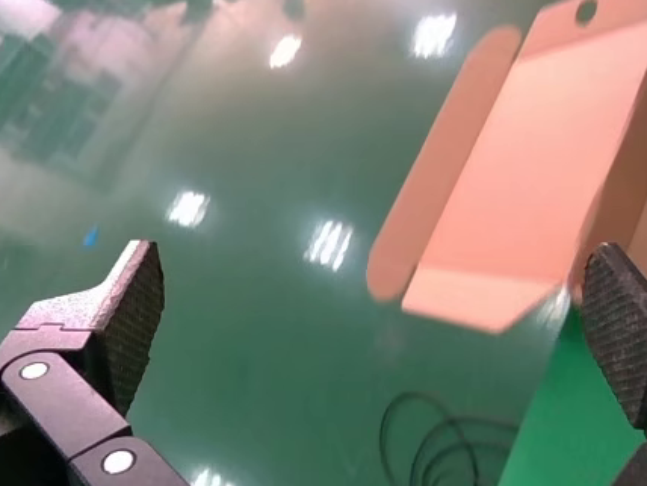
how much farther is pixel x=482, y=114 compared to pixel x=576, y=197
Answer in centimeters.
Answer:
14.7 centimetres
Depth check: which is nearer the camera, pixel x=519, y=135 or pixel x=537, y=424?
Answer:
pixel x=537, y=424
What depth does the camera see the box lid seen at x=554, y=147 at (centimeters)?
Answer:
51.2 centimetres
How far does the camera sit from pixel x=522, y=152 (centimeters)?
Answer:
54.0 centimetres
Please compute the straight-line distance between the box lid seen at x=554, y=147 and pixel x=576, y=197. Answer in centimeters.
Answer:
6.2 centimetres
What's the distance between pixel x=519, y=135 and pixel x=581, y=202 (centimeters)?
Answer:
11.6 centimetres
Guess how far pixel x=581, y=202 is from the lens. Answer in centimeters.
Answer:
46.0 centimetres
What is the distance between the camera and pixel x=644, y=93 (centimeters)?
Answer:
46.9 centimetres
